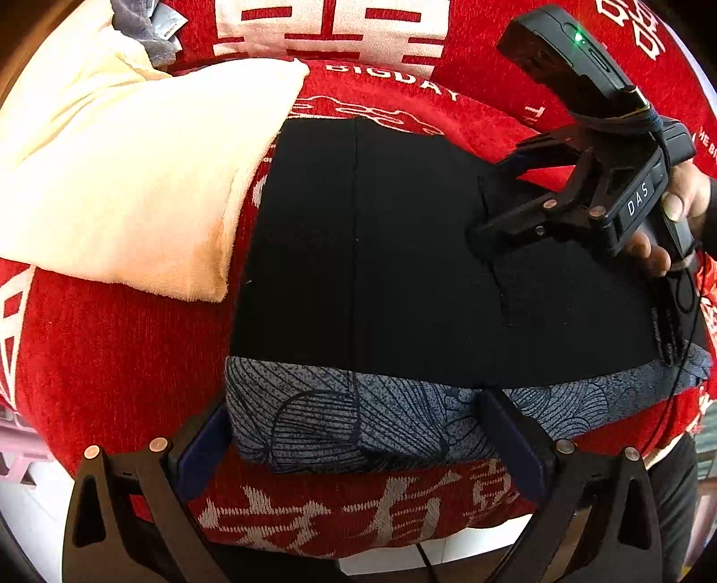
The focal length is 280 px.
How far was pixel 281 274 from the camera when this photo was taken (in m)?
0.10

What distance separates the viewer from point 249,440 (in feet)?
0.27

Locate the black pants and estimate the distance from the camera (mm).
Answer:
(381, 269), 109 mm

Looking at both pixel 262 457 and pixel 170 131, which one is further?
pixel 170 131

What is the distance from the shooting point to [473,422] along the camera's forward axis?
10.0 cm

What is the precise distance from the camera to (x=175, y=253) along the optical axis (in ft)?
0.35

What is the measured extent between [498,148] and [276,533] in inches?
16.19

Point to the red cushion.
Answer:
(112, 359)

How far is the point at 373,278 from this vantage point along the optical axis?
0.350ft

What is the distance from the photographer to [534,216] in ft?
0.34

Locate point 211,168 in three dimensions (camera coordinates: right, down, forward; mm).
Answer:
(-89, -82, 132)

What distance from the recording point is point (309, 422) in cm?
8.5

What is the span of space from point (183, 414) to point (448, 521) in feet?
0.51

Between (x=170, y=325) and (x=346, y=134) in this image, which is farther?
(x=346, y=134)

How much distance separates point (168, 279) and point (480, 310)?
14.3 cm

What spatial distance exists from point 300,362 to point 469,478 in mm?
119

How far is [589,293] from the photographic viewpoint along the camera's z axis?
13.5 cm

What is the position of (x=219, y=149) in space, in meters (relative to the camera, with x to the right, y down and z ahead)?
(-0.092, -0.101, 0.141)

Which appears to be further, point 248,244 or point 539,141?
point 539,141

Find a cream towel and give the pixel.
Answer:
(126,180)
